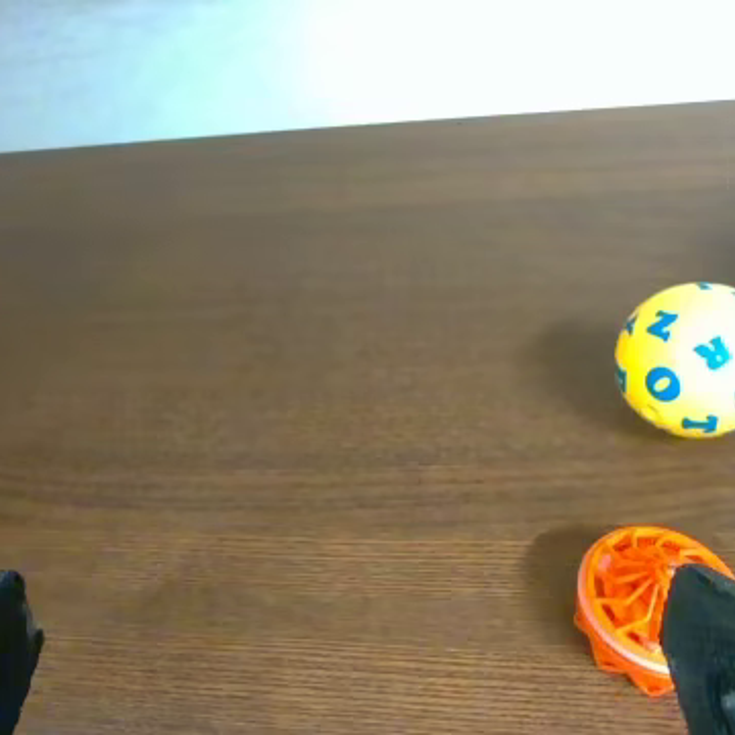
Given the gripper's current pointing direction, how far ahead of the fingertips is the yellow ball (inches)? Digits only. 6.4
Compute the distance between the fingertips and the orange toy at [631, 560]. (in inches) Digits only. 6.5
Please say whether the yellow ball lies to the right of the robot's hand. yes
